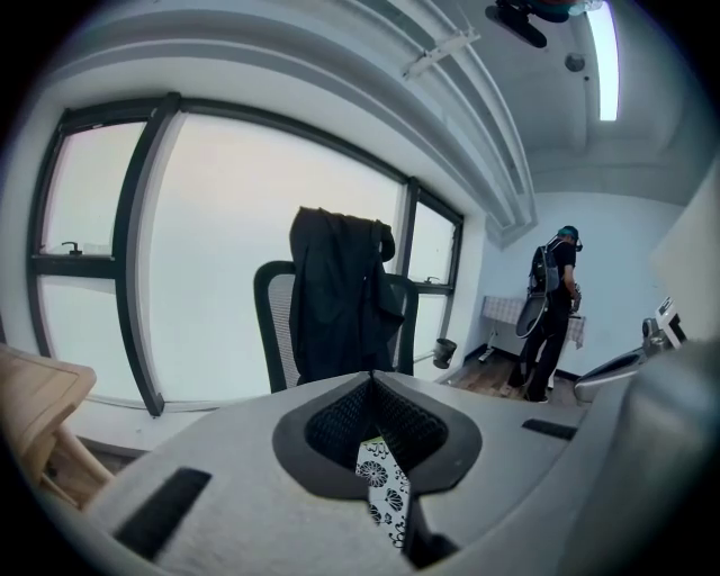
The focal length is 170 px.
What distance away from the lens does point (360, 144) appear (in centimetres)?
90.2

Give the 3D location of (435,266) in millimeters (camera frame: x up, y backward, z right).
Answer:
(209, -1589, 711)

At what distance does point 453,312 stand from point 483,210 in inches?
44.73

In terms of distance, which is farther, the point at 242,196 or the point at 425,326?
the point at 425,326

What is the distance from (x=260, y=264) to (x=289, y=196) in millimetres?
406

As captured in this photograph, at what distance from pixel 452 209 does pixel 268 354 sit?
1946 millimetres

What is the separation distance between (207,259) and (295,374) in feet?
2.42

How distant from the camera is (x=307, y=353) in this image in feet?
1.27

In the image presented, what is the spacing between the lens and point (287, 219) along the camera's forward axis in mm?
844

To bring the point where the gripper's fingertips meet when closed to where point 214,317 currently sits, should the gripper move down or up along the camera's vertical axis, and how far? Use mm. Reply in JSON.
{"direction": "down", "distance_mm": 103}

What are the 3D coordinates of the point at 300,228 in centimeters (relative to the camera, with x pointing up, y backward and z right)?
(17.1, -46.5, -18.2)

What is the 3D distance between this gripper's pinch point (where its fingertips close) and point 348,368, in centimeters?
35.2

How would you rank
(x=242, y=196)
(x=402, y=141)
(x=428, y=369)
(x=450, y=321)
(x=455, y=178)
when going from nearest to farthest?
(x=242, y=196)
(x=402, y=141)
(x=455, y=178)
(x=428, y=369)
(x=450, y=321)

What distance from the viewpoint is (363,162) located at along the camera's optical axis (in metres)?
1.01

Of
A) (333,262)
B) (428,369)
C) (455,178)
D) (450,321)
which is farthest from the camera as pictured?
(450,321)

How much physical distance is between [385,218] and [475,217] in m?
1.16

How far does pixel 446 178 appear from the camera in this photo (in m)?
1.10

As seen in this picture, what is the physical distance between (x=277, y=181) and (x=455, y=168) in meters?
1.31

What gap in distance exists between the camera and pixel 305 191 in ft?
2.84

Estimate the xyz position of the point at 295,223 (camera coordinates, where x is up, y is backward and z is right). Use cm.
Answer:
(18.8, -46.3, -20.0)

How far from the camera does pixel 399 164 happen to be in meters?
1.06

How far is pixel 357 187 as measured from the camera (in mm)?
1035

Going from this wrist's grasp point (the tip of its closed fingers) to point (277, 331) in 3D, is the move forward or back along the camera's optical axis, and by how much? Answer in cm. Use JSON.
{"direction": "forward", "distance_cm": 28.2}

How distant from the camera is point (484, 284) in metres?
1.67

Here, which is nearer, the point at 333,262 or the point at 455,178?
the point at 333,262

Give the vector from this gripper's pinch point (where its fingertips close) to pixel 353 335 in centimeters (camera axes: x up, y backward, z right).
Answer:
(-7.7, -33.6, -3.4)

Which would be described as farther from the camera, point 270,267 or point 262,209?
point 262,209
